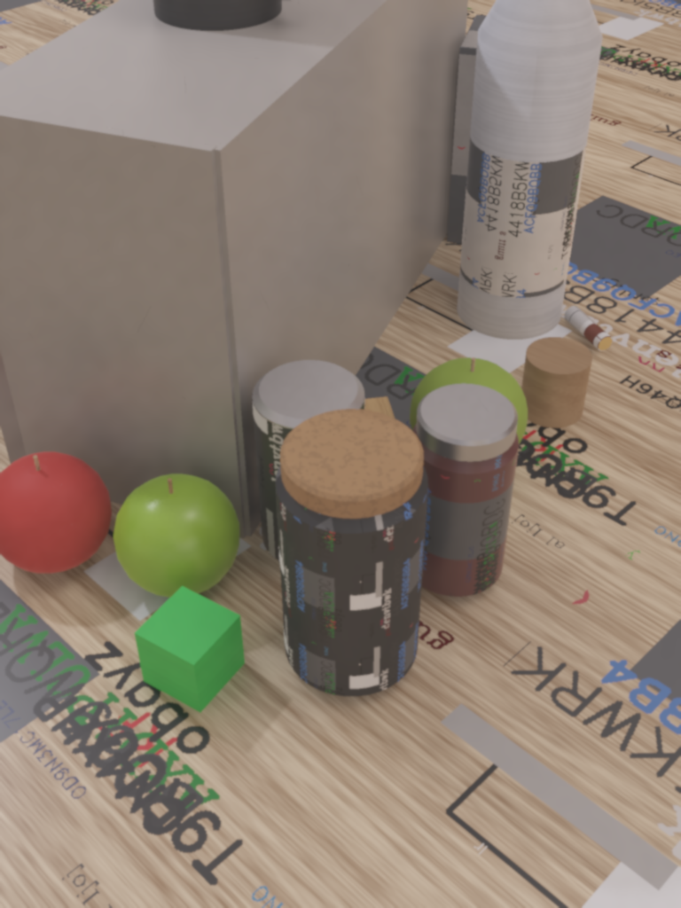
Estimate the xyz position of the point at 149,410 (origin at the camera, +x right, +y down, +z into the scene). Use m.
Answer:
(-0.118, -0.027, 0.670)

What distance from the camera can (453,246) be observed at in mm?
1009

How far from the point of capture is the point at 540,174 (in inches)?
31.32

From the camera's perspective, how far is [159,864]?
1.758 feet

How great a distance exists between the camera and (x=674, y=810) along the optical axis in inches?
21.94

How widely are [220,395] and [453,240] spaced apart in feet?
1.453

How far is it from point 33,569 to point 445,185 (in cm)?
52.8

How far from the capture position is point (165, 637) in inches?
23.35

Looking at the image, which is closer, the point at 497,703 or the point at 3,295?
the point at 497,703

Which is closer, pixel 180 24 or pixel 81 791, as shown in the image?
pixel 81 791

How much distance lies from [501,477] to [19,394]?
1.048 ft

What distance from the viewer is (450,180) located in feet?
3.258

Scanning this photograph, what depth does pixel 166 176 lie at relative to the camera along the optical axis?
1.831 ft

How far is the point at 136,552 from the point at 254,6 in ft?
1.131

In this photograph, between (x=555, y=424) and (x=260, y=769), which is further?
(x=555, y=424)

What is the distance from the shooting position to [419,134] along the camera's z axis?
86.4 centimetres

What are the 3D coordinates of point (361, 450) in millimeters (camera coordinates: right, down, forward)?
(10, -2, 542)

